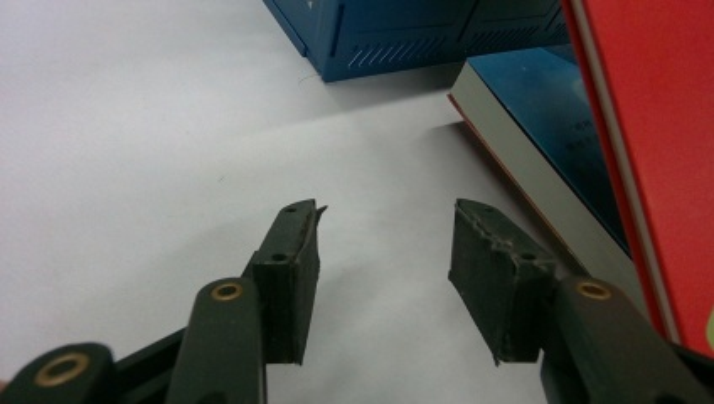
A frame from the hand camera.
Input: Estimate the distance that separates the blue book at 558,127 and point 502,275. [cm]
Output: Approx. 10.2 cm.
Input: Tell me the distance from the viewpoint to the blue book at 558,127. [cm]
Output: Approx. 14.9 cm.
Input: Do you think point 298,270 or point 83,19 is closer to the camera?
Output: Point 298,270.
Input: How far away does point 549,386 sit from the point where this was shot (cm)?
Output: Approx. 6.8 cm.
Input: Point 234,110 and point 406,98: which of them is farther from the lens?
Output: Point 406,98.
Input: At what distance from the camera does point 585,273 appear (cm)?
Output: Approx. 15.7 cm.
Input: Could you tell me how far apart point 83,19 and point 406,98 really are (cm)?
Output: Approx. 16.4 cm.
Input: Say whether point 502,275 is located less than 5 cm from the camera that shot this.
Output: No.
